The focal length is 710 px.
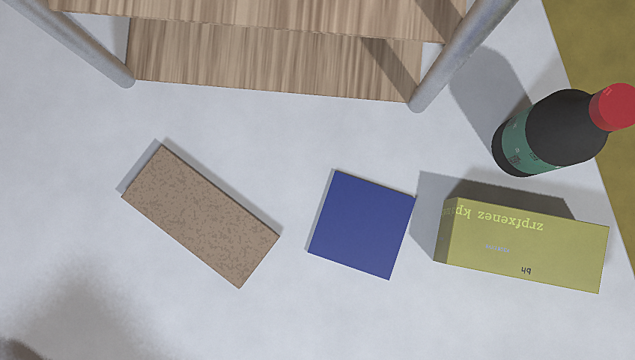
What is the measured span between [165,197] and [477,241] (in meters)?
0.291

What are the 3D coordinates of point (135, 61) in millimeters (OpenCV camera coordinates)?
(-180, -117, 700)

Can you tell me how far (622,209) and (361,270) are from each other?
2.637ft

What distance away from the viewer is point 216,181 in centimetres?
69.6

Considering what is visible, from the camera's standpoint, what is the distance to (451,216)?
63.3 cm

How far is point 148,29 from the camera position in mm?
702

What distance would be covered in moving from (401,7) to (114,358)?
1.431 feet

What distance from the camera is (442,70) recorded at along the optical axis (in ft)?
1.718

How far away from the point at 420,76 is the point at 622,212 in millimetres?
765

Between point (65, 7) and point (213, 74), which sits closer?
point (65, 7)

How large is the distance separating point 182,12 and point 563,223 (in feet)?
1.217

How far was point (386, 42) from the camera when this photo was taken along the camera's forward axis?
2.298ft

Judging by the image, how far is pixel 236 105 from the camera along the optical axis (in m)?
0.702

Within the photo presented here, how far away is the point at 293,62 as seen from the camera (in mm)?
699

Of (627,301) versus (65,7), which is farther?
(627,301)

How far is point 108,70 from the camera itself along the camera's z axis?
0.630m

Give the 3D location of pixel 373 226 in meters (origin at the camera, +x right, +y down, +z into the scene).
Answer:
(0.054, 0.045, 0.684)

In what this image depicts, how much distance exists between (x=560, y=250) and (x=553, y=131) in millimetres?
132

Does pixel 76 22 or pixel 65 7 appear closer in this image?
pixel 65 7

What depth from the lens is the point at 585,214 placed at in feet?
2.272

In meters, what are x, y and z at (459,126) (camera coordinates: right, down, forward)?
(0.140, -0.053, 0.699)
